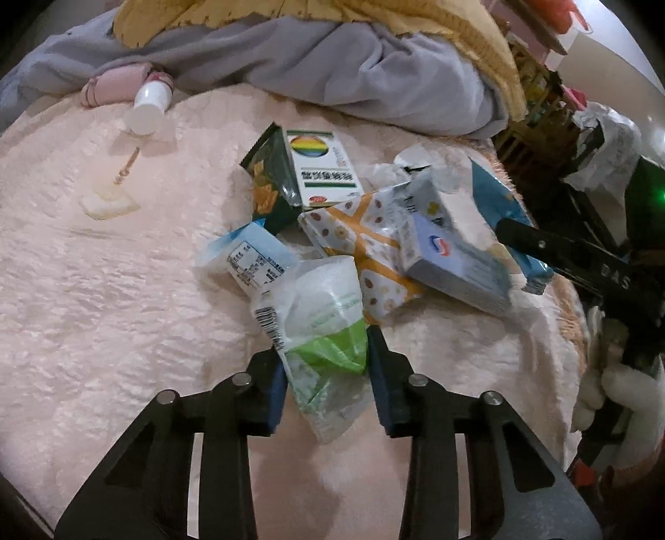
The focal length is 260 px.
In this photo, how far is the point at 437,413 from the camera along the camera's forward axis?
61 mm

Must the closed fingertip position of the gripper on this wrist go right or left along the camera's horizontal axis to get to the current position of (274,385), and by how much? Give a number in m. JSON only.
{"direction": "left", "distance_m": 0.018}

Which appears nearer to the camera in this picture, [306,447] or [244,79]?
[306,447]

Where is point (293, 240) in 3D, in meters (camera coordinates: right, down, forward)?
(-0.025, -0.022, 0.180)

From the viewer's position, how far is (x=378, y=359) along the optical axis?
0.301ft

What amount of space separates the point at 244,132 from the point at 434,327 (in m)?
0.254

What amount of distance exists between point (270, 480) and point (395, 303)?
12.1cm

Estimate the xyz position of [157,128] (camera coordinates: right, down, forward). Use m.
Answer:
(-0.179, -0.148, 0.191)

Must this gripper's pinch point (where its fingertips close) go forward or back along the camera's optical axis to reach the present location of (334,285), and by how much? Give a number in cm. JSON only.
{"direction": "back", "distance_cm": 2.7}

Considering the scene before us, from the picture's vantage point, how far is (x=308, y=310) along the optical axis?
98mm

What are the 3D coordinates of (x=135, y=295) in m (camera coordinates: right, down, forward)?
(-0.123, 0.015, 0.129)

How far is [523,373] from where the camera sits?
148 mm

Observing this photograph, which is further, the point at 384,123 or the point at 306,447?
the point at 384,123

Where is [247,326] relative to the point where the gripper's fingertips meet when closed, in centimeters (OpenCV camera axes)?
(-4.7, -0.3, 1.0)

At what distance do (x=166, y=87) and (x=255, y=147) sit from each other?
0.542 feet

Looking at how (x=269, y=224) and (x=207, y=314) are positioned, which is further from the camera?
(x=269, y=224)

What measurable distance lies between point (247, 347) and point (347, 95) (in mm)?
256

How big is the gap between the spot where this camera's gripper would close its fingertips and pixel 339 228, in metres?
0.064

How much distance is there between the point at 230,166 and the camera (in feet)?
0.675

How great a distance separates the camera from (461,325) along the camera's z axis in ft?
0.551

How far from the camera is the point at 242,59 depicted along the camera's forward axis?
0.216 m

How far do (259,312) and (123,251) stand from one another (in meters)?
0.131

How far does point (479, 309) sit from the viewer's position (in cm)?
17.3

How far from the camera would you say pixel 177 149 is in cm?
20.4

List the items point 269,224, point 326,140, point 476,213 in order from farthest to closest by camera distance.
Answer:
point 476,213 > point 326,140 > point 269,224

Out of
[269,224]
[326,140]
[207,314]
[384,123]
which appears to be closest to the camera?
[207,314]

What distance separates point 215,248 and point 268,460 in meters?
0.124
